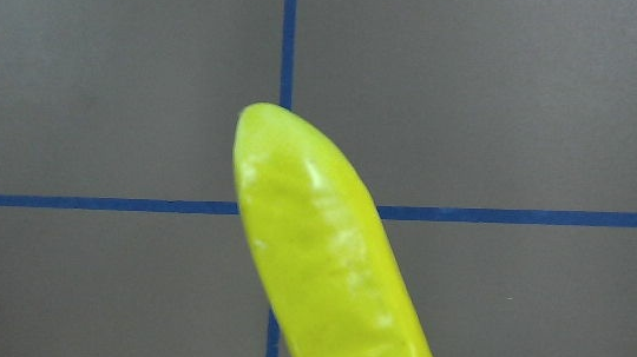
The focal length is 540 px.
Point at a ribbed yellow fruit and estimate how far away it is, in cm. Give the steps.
Pixel: (333, 282)
Endpoints: (286, 340), (412, 307)
Size in the image = √((412 - 286)² + (340 - 307)²) = 130 px
Actual size ≈ 3.4 cm
Distance from the camera = focal length × actual size / size in the image = 540 × 3.4 / 130 = 14.1 cm
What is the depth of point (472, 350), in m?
0.39
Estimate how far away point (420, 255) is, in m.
0.40
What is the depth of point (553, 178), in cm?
38.6
